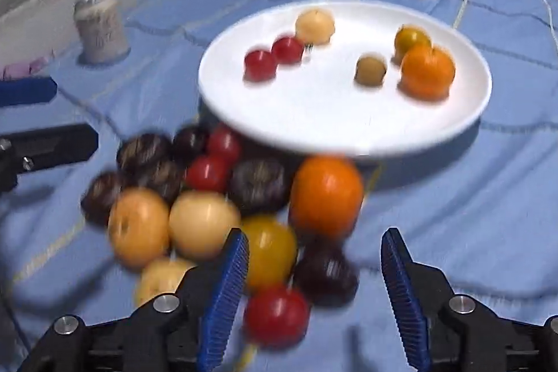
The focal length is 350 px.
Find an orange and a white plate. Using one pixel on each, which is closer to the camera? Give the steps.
Orange: at (328, 191), depth ≈ 18.5 cm
White plate: at (312, 108), depth ≈ 28.7 cm
Compare the depths: 18.5 < 28.7
Closer: orange
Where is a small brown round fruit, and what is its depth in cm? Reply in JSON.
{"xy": [137, 224], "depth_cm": 17.6}
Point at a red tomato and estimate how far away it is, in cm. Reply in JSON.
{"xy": [277, 312], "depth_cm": 14.7}
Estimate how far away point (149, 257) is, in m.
0.17
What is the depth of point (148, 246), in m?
0.17
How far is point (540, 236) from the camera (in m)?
0.20
